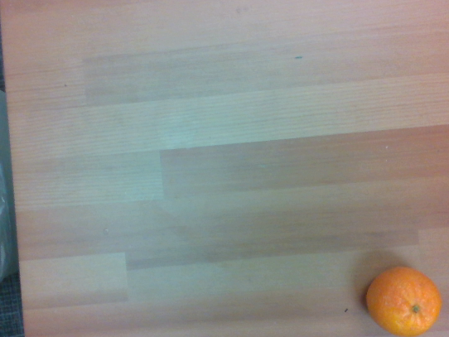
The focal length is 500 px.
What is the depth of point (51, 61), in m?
0.43
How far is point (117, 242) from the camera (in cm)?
43.1
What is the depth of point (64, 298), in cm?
43.2
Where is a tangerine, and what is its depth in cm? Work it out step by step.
Location: (403, 300)
Endpoints: (379, 325), (427, 277)
Size in pixels = √((427 − 379)² + (325 − 277)²) = 68 px
Real size ≈ 5.3 cm
Distance from the camera = focal length × real size / size in pixels = 500 × 5.3 / 68 = 39.0 cm
